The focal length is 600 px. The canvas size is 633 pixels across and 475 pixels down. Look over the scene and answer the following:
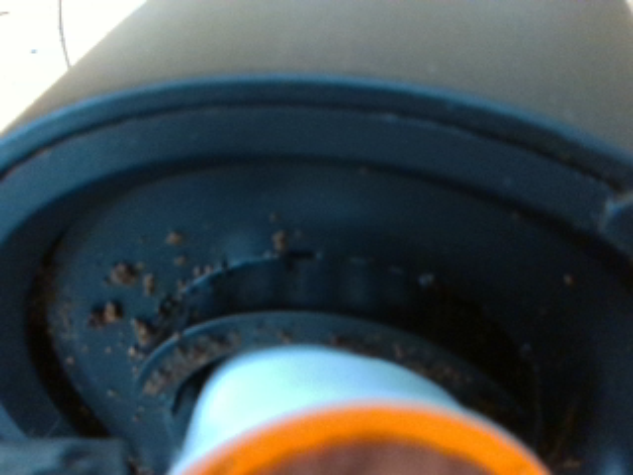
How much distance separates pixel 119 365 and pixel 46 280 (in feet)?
0.07

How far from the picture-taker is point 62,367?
0.333ft

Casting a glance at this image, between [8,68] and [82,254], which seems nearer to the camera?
[82,254]

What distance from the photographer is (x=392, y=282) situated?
0.07 meters

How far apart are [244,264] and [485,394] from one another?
34mm

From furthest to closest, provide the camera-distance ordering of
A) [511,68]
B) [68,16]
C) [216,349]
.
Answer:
[68,16] → [216,349] → [511,68]

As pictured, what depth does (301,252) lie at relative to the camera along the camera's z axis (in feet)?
0.25

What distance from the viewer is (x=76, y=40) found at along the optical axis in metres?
0.36

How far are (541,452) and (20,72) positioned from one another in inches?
15.46

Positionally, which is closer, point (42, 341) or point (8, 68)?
point (42, 341)

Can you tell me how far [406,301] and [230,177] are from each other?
0.03 meters

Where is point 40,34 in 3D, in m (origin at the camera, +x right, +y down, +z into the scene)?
(-0.171, -0.120, 0.363)

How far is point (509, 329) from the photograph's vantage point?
78 mm

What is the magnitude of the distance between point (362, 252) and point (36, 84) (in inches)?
14.95

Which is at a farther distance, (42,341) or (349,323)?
(42,341)

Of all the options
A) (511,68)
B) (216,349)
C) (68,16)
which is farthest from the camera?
(68,16)

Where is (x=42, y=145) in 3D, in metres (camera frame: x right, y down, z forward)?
(-0.028, -0.009, 0.060)

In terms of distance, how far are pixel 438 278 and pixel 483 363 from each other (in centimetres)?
1.1

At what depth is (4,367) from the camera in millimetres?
93

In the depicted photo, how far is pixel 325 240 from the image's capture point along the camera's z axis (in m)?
0.07

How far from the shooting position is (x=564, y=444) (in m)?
0.09

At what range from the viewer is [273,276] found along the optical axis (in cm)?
7.5

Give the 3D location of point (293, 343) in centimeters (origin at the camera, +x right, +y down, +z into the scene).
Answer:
(-0.4, 1.3, 7.4)
